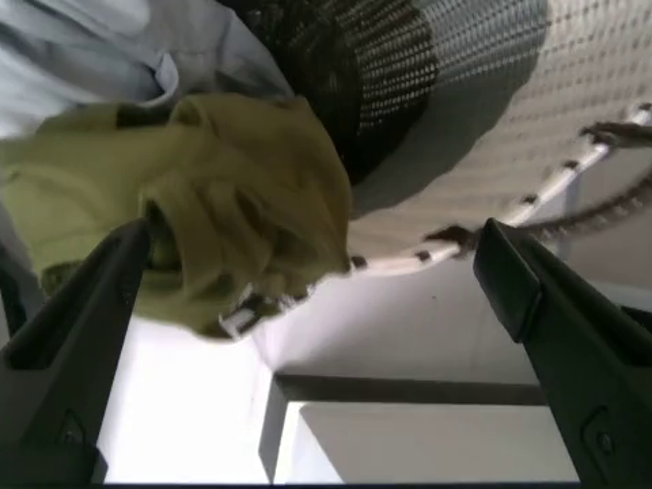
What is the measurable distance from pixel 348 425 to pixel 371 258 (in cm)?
48.7

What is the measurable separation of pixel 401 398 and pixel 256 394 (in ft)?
0.845

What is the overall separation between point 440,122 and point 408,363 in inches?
18.96

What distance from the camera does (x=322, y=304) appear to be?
29.92 inches

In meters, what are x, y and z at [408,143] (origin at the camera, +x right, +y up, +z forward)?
(0.103, 0.129, 0.574)

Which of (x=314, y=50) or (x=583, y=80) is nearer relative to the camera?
(x=583, y=80)

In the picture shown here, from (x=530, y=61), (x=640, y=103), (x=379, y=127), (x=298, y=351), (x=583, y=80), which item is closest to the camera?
(x=640, y=103)

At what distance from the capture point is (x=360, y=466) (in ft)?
1.889

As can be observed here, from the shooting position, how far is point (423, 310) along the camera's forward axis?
842 millimetres

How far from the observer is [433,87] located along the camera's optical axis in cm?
59.4

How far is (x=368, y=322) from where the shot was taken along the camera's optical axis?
0.802 m

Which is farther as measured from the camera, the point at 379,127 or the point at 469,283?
the point at 469,283

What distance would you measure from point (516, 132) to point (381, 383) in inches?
21.79

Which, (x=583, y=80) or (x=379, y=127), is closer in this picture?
(x=583, y=80)

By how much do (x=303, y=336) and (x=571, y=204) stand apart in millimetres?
590

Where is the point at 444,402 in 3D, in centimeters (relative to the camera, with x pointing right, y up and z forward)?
(21.3, -28.8, 82.0)

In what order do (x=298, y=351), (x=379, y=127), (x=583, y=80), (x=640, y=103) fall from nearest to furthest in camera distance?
(x=640, y=103) < (x=583, y=80) < (x=379, y=127) < (x=298, y=351)

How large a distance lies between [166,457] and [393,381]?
42.5 cm

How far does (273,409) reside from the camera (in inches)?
28.36

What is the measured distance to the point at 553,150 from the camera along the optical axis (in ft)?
1.103

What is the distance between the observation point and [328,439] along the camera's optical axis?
2.018 ft

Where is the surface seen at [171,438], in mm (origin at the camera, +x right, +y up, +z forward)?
(-258, -325, 709)

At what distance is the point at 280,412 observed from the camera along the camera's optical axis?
0.693 metres
